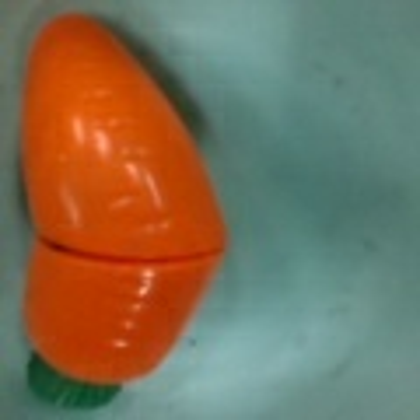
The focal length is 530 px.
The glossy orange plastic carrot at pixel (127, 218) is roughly 32 millimeters across.
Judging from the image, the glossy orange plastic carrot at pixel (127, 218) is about 60 millimeters long.
